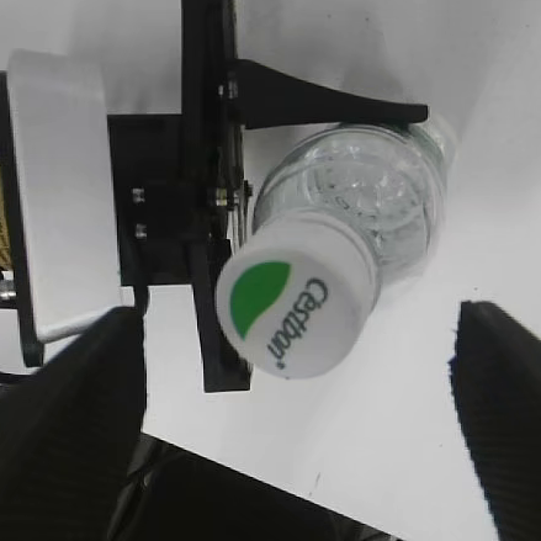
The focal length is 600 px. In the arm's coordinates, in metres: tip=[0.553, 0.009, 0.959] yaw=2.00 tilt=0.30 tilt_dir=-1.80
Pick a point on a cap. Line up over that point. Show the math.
Cap: at (298, 298)
Going straight down, the gripper lands at: (307, 338)
Error right in the picture: about -0.002 m
Error up in the picture: about 0.010 m
Picture right, in the arm's axes = (cos(yaw), sin(yaw)) = (cos(2.00), sin(2.00)) = (-0.416, 0.909)
Picture up, in the arm's axes = (-sin(yaw), cos(yaw)) = (-0.909, -0.416)
Move = error right * picture right + error up * picture up = -0.002 * (-0.416, 0.909) + 0.010 * (-0.909, -0.416) = (-0.008, -0.006) m
Goal = tip + move = (0.553, 0.009) + (-0.008, -0.006) = (0.545, 0.003) m
Distance to move = sqrt((-0.008)^2 + (-0.006)^2) = 0.010 m
Lined up already (within 0.02 m)? 0.010 < 0.02, so yes
